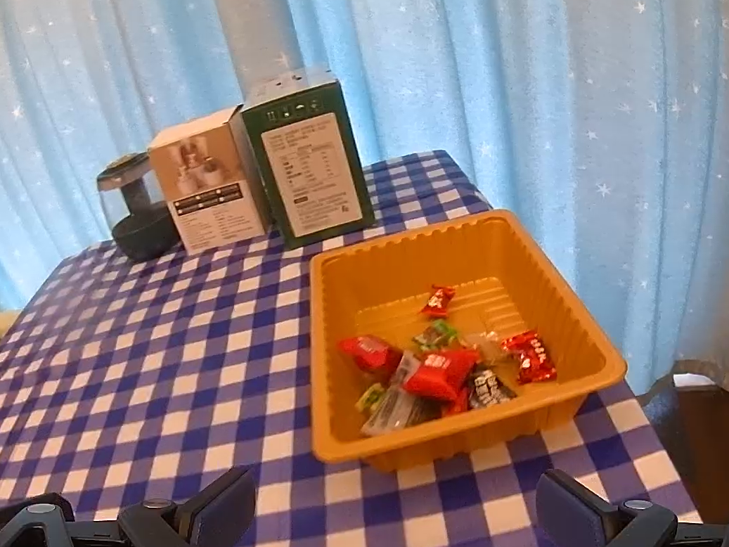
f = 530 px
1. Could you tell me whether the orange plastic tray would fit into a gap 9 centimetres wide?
No.
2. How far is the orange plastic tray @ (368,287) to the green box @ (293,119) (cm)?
23.8
